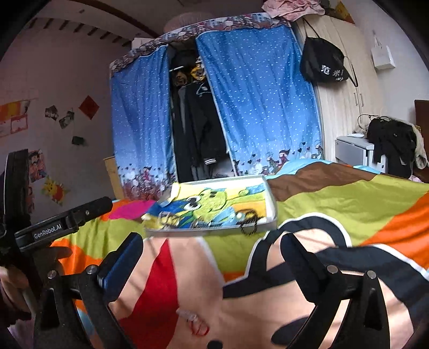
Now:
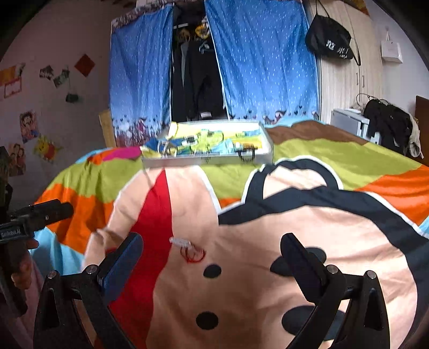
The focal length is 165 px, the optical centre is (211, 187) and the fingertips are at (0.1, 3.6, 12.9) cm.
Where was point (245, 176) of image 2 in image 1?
[248, 248]
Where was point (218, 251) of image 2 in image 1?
[221, 326]
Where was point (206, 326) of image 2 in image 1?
out of view
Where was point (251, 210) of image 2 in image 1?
[254, 284]
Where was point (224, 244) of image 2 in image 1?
[227, 319]
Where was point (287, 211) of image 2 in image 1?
[291, 281]
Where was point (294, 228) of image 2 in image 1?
[298, 298]
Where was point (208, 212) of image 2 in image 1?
[212, 286]
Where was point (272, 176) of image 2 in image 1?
[276, 244]
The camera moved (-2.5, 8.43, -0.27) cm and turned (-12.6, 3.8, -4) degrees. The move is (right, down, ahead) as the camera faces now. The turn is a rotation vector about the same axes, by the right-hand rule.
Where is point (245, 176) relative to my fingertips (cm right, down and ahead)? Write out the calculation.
Same point in image 1: (248, 248)
Lens distortion: too large to triangulate
Depth by eye ≈ 36.7 cm
Right of the camera ≈ 7.6 cm
Down from the camera ≈ -2.3 cm
From the fingertips = (right, down, depth) - fingertips = (7.6, -2.3, 36.7) - (0.1, 3.6, 12.9) = (7.5, -5.9, 23.8) cm
Would closing now pinch that exact spot? no
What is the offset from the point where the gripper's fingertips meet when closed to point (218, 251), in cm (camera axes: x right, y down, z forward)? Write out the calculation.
Same point in image 1: (221, 326)
Lens distortion: too large to triangulate
Depth by eye ≈ 27.3 cm
Right of the camera ≈ 1.1 cm
Down from the camera ≈ 11.3 cm
From the fingertips = (right, down, depth) - fingertips = (1.1, 11.3, 27.3) - (0.1, 3.6, 12.9) = (1.0, 7.7, 14.4) cm
Would closing now pinch that exact spot? no
